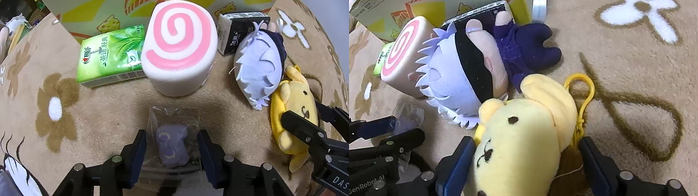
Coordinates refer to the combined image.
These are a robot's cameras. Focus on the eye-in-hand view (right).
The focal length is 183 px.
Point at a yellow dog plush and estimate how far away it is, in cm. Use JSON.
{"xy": [519, 159], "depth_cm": 8.8}
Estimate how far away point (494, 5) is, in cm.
13.6
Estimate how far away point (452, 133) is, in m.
0.152
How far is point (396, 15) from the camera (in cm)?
15.8
